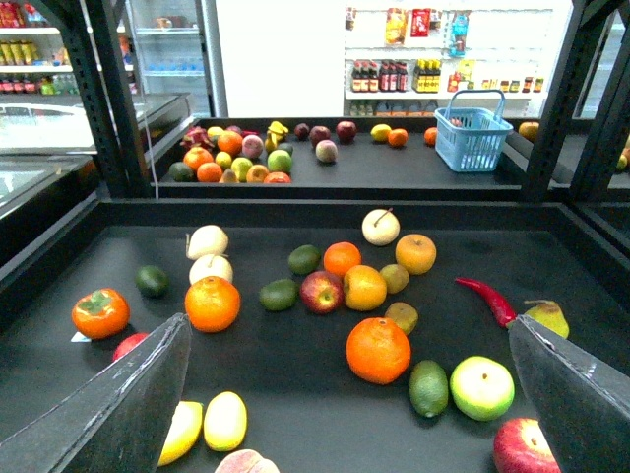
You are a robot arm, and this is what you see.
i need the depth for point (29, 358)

The camera is 638 mm from point (29, 358).

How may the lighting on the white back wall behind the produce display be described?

Very bright, nearly washed out

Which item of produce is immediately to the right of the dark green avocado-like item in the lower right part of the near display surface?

A light green round fruit

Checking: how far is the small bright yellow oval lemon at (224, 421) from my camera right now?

492 mm from the camera.

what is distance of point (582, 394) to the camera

It's 76 mm away.

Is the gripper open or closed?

Open

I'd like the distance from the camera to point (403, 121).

Approximately 1688 mm.

